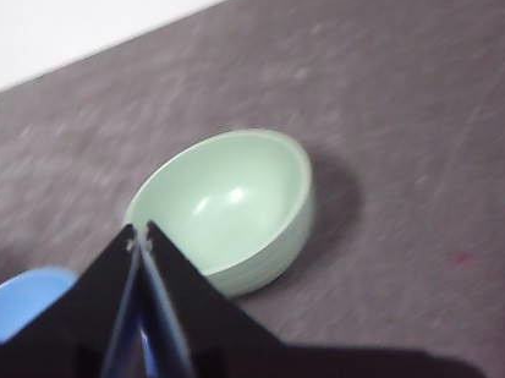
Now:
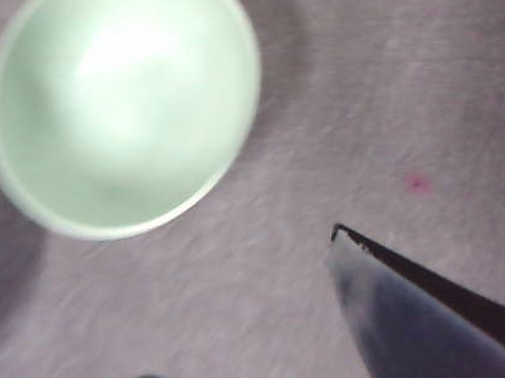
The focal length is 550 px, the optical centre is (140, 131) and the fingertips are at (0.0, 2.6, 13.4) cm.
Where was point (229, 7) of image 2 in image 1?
[286, 142]
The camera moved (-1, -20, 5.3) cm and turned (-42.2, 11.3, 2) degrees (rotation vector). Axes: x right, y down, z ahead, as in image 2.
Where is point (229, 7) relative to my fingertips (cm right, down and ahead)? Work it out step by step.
Match in image 1: (286, 142)
Lens distortion: small
With the camera's turn undone = (286, 142) rotated by (42.2, -11.3, -2) degrees = (188, -345)
Parallax in y = -345 - 7 = -352 px
Pixels from centre = -345 - 131 = -476 px
Depth = (focal length * move down - pixels from centre * move ahead) / parallax = (550 * (-20) - (-476) * 5.3) / (-352) = (-11000 - (-2522.8)) / (-352) = -8477.2 / (-352) = 24.1 cm
Right of the camera = (x - centre x) * depth / focal length = (229 - 140) * 24.1 / 550 = 3.9 cm
Down from the camera = (y - centre y) * depth / focal length = (7 - 131) * 24.1 / 550 = -5.4 cm
Offset = (right, down, depth) - fingertips = (3.9, -5.4, 24.1) - (0.0, 2.6, 13.4) = (3.9, -8.0, 10.7) cm
Between the fingers? no
